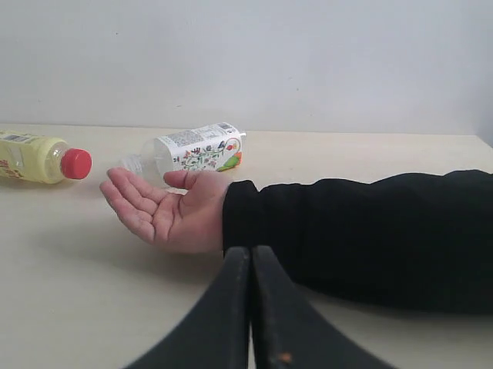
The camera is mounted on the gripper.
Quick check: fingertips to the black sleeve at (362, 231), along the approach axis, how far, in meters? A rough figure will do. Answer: Around 0.15 m to go.
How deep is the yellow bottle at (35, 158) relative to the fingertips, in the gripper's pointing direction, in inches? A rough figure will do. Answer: About 14 in, forward only.
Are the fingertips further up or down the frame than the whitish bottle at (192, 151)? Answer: The fingertips are further down in the frame.
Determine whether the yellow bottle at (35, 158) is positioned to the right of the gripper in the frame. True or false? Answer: False.
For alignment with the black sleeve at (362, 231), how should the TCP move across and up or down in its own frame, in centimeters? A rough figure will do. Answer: To line the gripper up with the black sleeve at (362, 231) in its own frame, it should move 9 cm to the right and 7 cm down.
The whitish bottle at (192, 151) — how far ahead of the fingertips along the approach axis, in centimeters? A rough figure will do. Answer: Approximately 37 cm.
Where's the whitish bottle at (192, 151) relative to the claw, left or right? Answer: Hmm, left.
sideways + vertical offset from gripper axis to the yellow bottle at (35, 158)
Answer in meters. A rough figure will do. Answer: The sideways and vertical offset from the gripper's axis to the yellow bottle at (35, 158) is 0.26 m to the left and 0.08 m down.
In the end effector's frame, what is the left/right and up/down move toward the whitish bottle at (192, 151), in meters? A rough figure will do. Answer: Move 0.07 m to the left and 0.08 m down.
